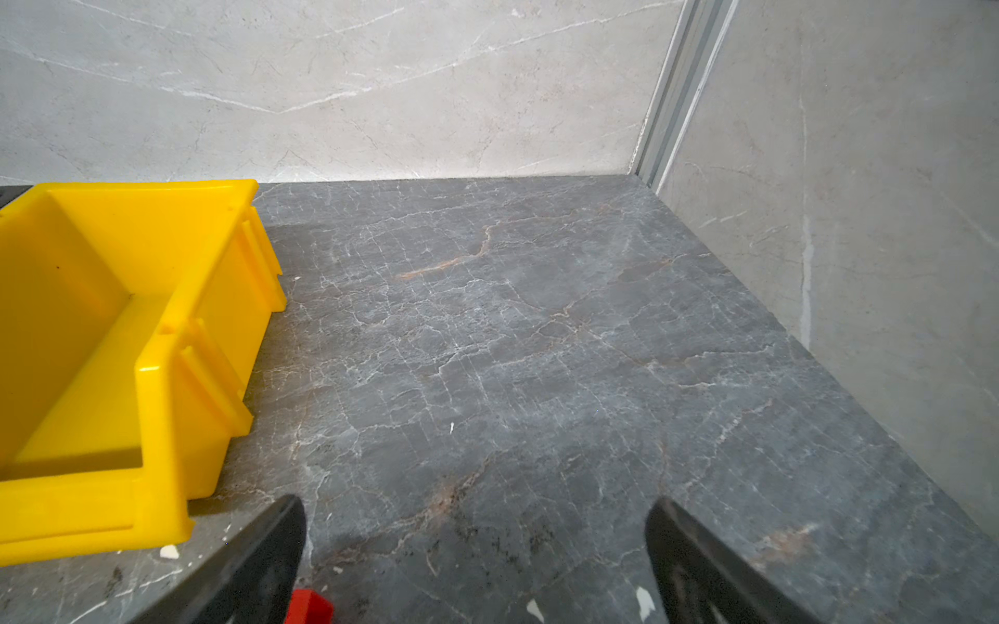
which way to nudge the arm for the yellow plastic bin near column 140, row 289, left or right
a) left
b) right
a) left
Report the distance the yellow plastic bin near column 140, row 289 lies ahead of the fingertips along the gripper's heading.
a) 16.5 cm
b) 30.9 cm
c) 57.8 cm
a) 16.5 cm
